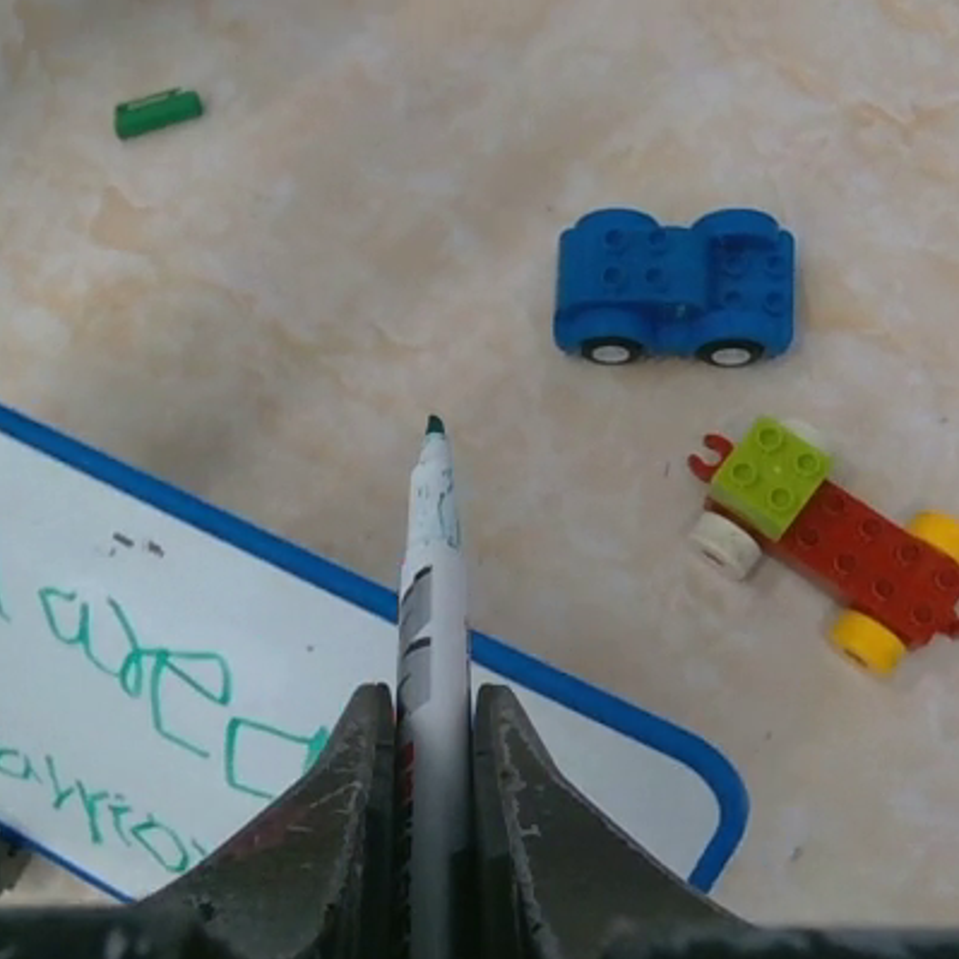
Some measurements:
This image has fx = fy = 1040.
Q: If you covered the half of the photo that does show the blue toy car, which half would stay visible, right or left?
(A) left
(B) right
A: (A) left
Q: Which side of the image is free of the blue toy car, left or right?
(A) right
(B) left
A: (B) left
